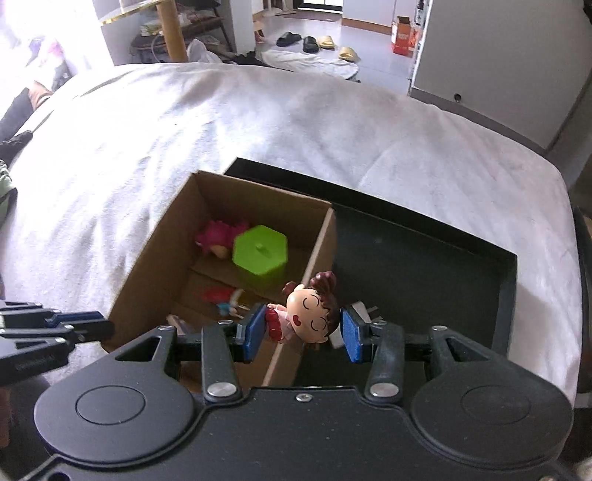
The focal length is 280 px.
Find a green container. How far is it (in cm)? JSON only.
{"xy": [259, 252], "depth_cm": 26.8}
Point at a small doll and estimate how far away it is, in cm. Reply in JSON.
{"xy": [309, 314], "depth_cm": 12.9}
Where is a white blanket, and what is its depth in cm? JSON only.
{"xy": [120, 137], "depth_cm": 49.4}
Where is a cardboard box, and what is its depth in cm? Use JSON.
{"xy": [167, 279], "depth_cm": 26.9}
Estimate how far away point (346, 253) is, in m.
0.333
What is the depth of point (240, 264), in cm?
26.1
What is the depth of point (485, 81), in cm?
103.8
